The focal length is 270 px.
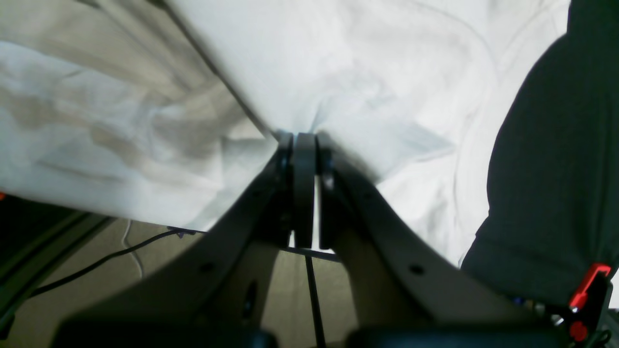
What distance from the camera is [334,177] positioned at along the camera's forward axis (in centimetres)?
9.2

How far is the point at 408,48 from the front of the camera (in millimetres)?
167

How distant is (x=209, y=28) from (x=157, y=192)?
115mm

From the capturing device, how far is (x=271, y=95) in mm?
166

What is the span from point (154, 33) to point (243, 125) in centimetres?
7.6

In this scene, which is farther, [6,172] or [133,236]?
[133,236]

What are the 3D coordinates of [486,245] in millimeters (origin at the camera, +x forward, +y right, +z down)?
(242, 162, 66)

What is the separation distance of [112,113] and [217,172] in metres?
0.075

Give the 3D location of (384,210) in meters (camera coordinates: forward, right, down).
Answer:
(0.076, 0.021, 0.010)

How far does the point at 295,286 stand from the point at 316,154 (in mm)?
1126

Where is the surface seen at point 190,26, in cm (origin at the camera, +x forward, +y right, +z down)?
(16.0, -7.3, -9.0)

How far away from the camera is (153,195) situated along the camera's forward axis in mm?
187

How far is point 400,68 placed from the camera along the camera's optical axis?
16.9 centimetres

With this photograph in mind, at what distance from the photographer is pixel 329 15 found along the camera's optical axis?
0.522 ft

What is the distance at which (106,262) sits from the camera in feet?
3.280

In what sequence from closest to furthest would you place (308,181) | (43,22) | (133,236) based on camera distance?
(308,181) → (43,22) → (133,236)

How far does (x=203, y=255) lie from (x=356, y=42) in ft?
0.499

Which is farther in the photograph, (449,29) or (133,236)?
(133,236)

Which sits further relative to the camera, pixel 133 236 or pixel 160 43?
pixel 133 236

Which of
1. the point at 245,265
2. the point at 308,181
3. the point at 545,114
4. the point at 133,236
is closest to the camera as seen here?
the point at 245,265

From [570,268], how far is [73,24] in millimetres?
450

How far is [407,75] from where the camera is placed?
171 millimetres

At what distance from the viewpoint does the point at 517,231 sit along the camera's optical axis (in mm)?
239
